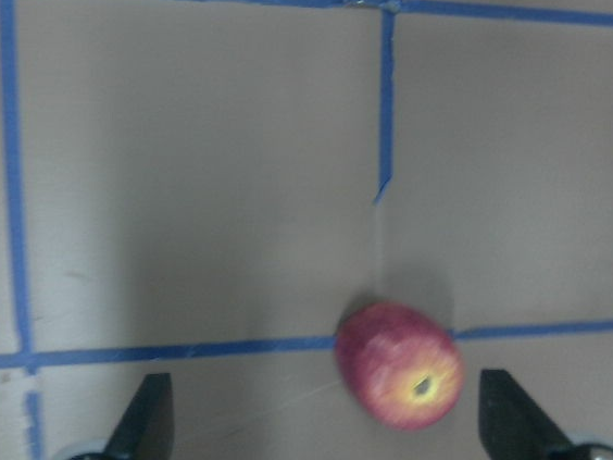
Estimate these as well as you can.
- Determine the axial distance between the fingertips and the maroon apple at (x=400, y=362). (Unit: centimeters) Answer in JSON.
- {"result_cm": 13.8}
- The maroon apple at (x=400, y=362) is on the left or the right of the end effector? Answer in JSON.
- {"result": "right"}
